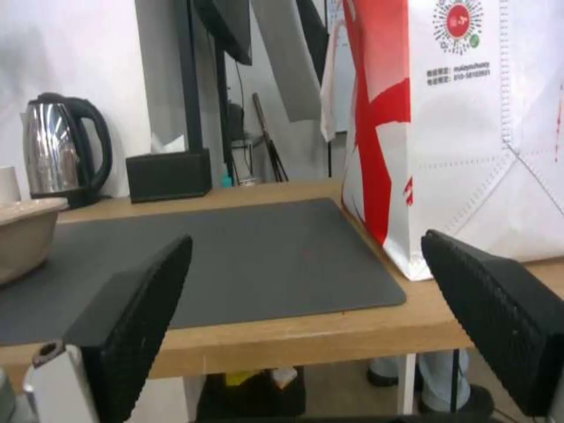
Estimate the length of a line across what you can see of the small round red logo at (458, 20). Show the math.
Real size: about 2.3 cm
Edges: (447, 17), (469, 24)
Apparent size = sqrt((469 - 447)^2 + (24 - 17)^2) = 23 px
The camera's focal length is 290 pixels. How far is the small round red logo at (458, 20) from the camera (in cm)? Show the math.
Depth = focal length * real size / apparent size = 290 * 2.3 / 23 = 29.0 cm
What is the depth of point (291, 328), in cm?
27.2
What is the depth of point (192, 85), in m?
1.023
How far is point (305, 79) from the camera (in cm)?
166.6
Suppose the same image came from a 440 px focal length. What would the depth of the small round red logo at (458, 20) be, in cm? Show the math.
Depth = focal length * real size / apparent size = 440 * 2.3 / 23 = 44.0 cm
